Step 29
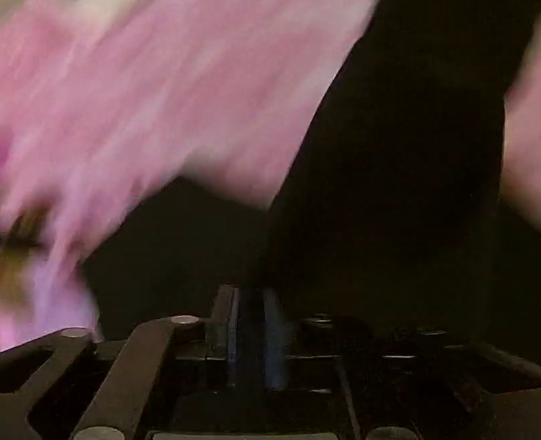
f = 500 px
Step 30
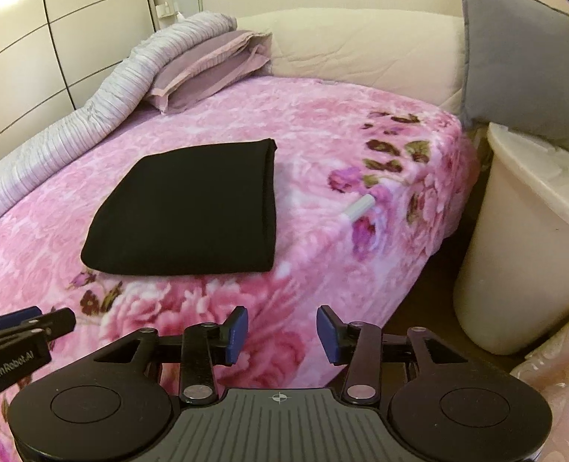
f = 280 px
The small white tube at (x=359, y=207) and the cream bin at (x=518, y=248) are 0.383 meters apart.
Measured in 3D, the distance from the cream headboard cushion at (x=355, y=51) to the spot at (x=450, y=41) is 0.283 meters.
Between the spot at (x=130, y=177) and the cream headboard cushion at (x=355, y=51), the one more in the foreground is the spot at (x=130, y=177).
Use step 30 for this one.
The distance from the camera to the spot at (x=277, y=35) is 0.832 meters.
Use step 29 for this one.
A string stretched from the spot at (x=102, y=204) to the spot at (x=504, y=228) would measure 0.205 meters.
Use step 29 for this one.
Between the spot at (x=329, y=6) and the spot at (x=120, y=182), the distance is 0.165 meters.
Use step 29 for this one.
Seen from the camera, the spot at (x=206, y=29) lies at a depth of 0.312 meters.
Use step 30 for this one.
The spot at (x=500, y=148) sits 0.390 meters from the camera.
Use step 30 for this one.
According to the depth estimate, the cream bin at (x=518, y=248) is 0.405 meters from the camera.
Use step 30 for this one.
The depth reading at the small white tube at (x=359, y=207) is 0.337 meters.
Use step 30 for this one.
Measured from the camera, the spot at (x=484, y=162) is 0.581 meters away.
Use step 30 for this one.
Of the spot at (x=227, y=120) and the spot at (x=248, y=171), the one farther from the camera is the spot at (x=227, y=120).
